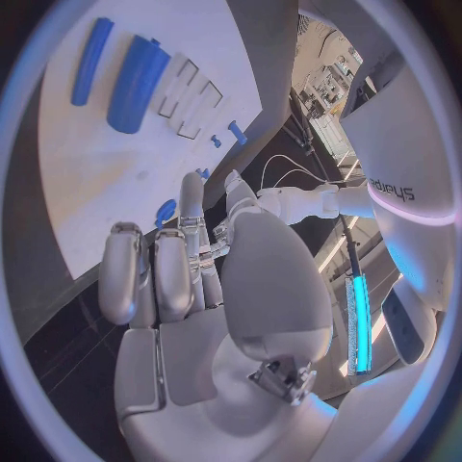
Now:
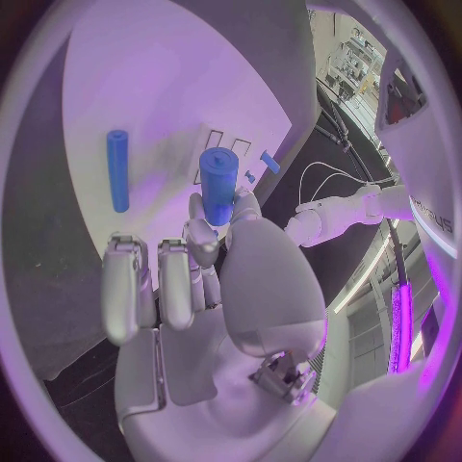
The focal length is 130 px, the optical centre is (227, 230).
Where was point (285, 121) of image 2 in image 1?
[257, 102]
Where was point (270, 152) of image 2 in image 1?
[240, 126]
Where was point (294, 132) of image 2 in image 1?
[263, 120]
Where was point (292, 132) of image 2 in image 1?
[262, 118]
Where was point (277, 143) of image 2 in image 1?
[246, 123]
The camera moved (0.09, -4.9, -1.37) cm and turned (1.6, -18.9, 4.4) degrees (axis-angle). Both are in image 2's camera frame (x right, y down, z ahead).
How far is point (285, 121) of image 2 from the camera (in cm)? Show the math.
In image 1: (257, 102)
Lens distortion: too large to triangulate
Estimated depth ≈ 22.8 cm
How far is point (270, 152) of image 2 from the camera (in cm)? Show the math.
In image 1: (240, 126)
Lens distortion: too large to triangulate
Estimated depth ≈ 28.3 cm
